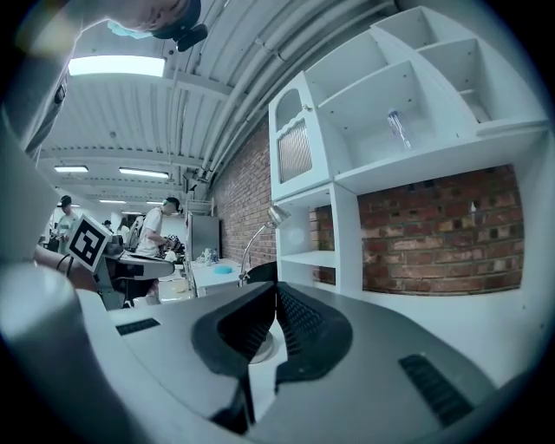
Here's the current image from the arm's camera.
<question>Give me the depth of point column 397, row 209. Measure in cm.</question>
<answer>43.8</answer>
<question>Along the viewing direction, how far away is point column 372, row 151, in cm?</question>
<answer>46.3</answer>
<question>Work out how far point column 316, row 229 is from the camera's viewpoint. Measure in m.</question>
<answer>0.762</answer>
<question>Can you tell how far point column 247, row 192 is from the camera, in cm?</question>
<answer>152.3</answer>
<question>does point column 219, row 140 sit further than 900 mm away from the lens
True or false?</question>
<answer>true</answer>
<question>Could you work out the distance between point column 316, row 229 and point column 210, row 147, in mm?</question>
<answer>2025</answer>
